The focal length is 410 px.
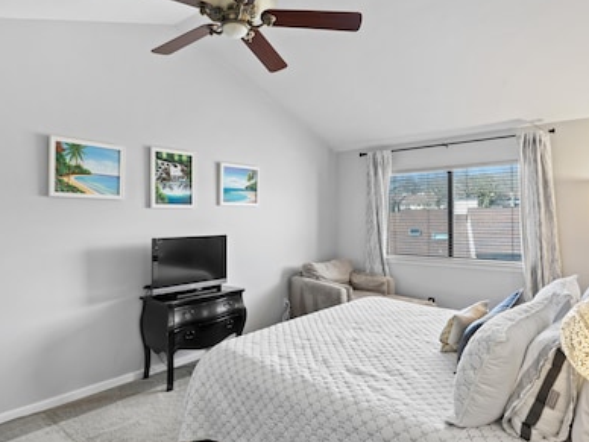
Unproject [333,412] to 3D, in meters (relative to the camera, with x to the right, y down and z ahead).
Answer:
(0.17, 0.80, 1.74)

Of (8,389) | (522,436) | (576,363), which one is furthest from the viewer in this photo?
(8,389)

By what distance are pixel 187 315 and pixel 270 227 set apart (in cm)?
162

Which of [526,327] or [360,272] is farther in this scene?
[360,272]

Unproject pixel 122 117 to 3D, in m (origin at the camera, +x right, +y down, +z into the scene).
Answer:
(-1.42, -0.86, 3.42)

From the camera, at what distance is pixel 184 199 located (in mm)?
3865

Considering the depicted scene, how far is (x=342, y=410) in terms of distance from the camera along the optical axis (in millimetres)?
1723

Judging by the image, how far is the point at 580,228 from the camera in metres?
3.86

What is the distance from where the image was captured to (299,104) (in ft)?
15.6

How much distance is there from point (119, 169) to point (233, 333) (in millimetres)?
1722

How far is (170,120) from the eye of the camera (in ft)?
12.3

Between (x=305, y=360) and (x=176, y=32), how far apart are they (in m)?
3.10

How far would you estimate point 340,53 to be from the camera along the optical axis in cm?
373

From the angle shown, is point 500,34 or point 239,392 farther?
point 500,34

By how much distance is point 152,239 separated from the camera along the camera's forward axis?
3491 millimetres

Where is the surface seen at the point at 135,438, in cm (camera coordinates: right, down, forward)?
(-99, 136, 267)

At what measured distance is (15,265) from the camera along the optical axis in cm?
291

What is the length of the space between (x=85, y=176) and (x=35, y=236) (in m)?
0.55

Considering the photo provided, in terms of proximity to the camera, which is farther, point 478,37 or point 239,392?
point 478,37

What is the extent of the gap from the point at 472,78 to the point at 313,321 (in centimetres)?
256

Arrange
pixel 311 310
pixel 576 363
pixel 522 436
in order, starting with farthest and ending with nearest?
pixel 311 310, pixel 522 436, pixel 576 363

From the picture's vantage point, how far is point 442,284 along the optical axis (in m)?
4.75

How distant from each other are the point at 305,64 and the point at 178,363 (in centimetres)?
309
